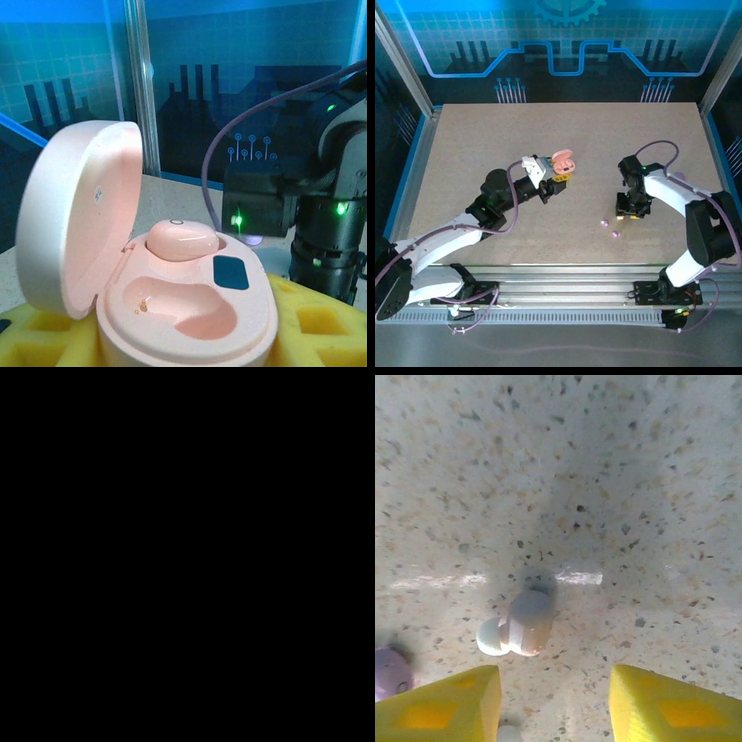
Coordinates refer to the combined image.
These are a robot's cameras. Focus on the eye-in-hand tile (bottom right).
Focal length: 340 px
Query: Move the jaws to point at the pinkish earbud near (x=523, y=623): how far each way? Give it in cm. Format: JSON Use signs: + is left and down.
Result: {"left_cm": 0.9, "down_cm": -1.2}
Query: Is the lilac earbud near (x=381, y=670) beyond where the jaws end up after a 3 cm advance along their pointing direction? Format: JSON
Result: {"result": false}
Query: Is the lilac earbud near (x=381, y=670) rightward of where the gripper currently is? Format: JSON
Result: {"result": false}
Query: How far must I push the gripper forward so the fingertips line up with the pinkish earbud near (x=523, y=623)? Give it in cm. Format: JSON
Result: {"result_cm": 1.1}
